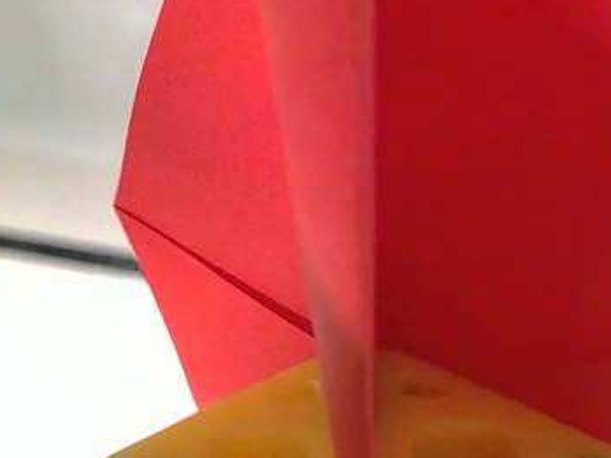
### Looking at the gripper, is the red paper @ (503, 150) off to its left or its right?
right

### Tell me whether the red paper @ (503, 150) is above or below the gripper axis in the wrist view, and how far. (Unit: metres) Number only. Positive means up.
+0.027

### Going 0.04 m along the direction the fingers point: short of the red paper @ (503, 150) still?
No

